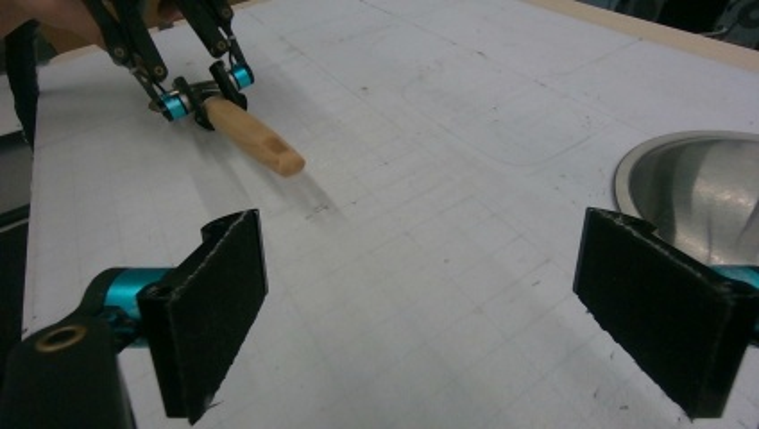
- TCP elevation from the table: 79 millimeters
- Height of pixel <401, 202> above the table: 0 millimeters
